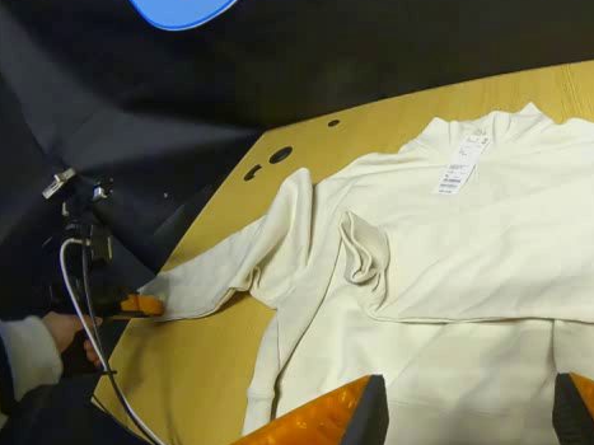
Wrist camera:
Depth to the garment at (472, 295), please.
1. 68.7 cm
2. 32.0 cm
2
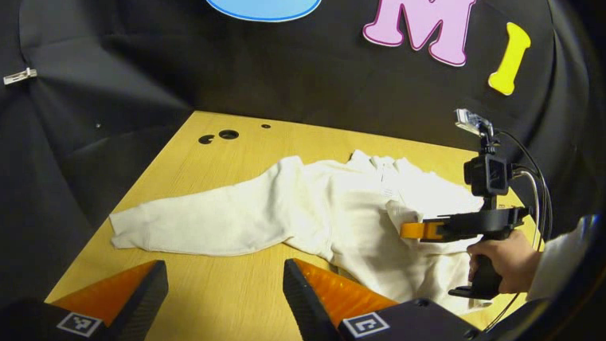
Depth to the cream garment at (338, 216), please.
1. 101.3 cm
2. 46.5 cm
2
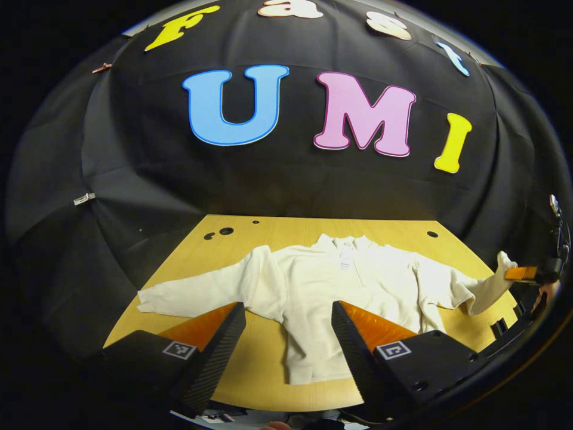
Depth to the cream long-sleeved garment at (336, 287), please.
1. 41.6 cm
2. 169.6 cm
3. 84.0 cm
1
